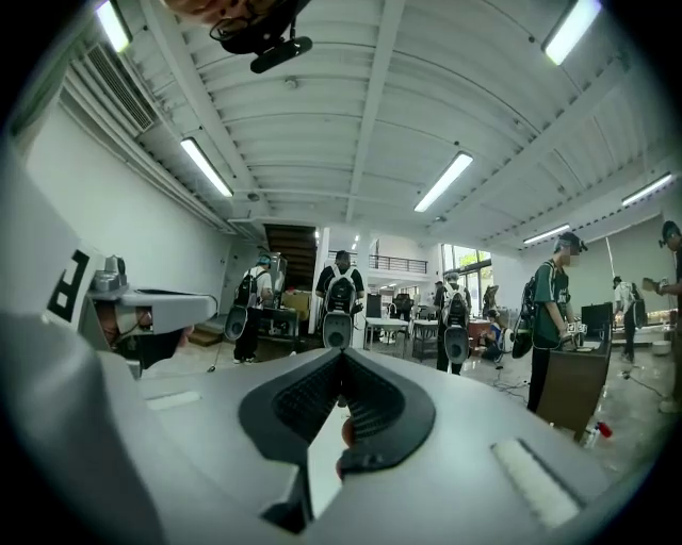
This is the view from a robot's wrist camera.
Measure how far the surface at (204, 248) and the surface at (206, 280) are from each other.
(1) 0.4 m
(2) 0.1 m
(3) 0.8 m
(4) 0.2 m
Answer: 3
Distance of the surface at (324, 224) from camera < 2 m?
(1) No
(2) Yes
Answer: 1
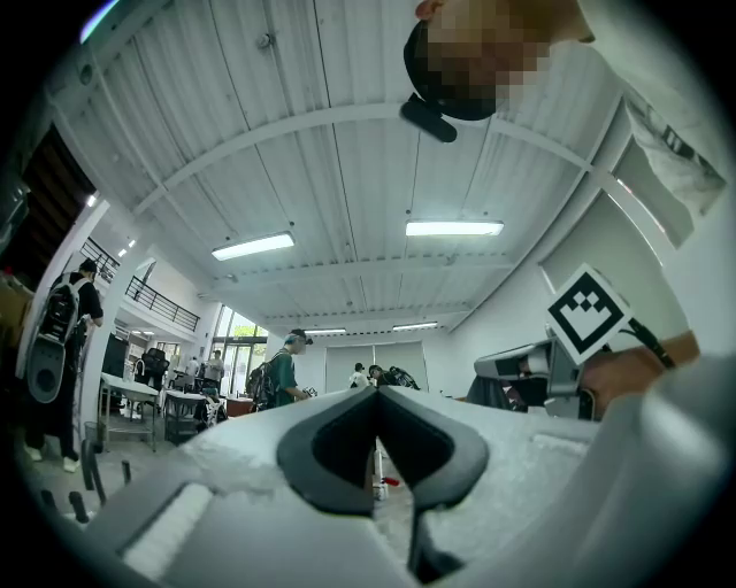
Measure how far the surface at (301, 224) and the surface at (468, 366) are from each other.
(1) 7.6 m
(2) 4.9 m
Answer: 2
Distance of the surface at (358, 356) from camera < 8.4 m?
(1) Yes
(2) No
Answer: 1
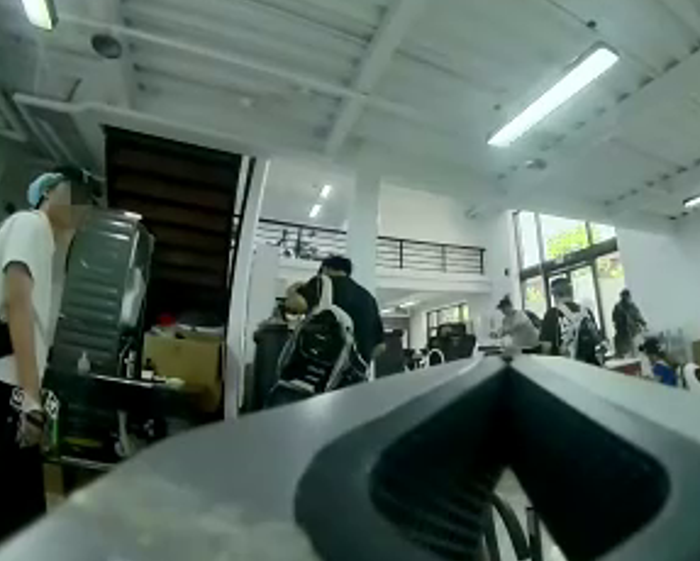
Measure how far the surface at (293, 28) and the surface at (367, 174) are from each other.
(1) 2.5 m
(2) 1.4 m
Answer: 2
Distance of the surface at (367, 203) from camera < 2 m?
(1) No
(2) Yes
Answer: 1
